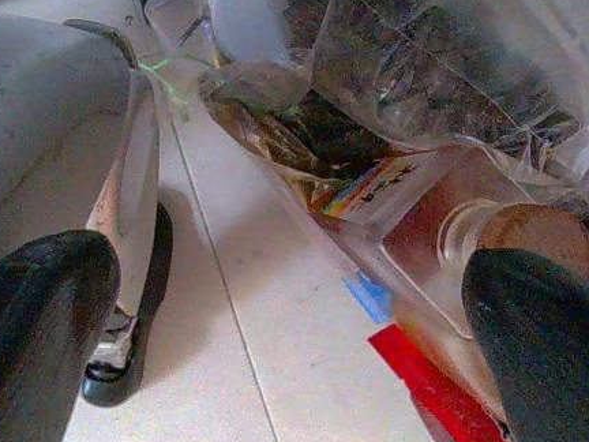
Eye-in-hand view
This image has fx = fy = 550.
### The spot at pixel (207, 218) is how far from the camera? Use a full sentence.
The z-distance from the camera to the spot at pixel (207, 218) is 57.4 cm.

### Check the photo: how much farther is the spot at pixel (235, 246) than the spot at pixel (511, 356)? Use a full sentence.
Subtracting the depth of the spot at pixel (511, 356) from that of the spot at pixel (235, 246) gives 49.2 cm.

### How far is the spot at pixel (511, 356) located from the spot at pixel (149, 385)? Use a full sentence.
The estimated distance from the spot at pixel (149, 385) to the spot at pixel (511, 356) is 54.1 cm.

### Let me check the distance from the spot at pixel (116, 369) to the spot at pixel (207, 218). Use a full sentence.
From the spot at pixel (116, 369) to the spot at pixel (207, 218) it is 17.8 cm.

### Let me know the depth of the spot at pixel (116, 369). Use a full sentence.
From where the picture was taken, the spot at pixel (116, 369) is about 55.3 cm away.

### From the spot at pixel (267, 274), how far is the spot at pixel (235, 246)? Use a full sentence.
A string stretched from the spot at pixel (267, 274) to the spot at pixel (235, 246) would measure 4.6 cm.

